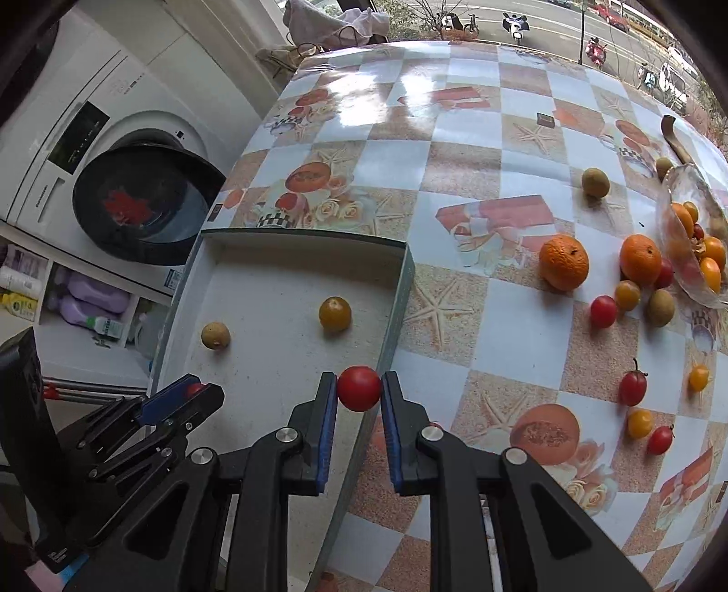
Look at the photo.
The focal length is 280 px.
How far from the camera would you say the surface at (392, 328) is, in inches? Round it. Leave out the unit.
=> 6
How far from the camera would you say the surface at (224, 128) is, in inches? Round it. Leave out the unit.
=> 34
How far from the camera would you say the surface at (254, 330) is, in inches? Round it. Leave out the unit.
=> 9
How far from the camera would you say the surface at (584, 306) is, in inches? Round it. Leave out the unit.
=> 6
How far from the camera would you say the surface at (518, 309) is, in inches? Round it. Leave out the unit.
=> 6
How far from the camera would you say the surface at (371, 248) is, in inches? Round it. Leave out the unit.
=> 7
